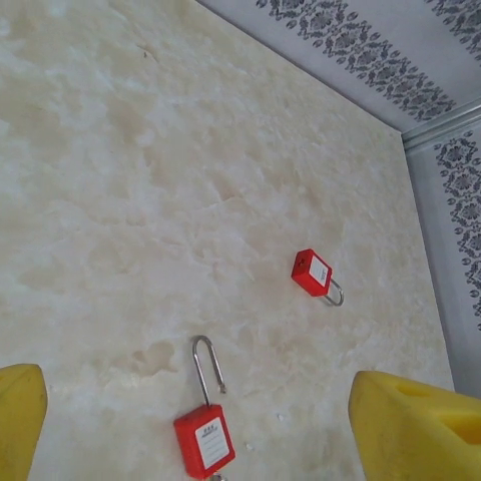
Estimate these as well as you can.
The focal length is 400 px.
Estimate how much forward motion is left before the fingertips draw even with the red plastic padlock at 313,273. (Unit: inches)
12.9
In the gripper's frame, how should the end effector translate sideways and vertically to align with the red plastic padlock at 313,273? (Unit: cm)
13.2 right, 15.9 down
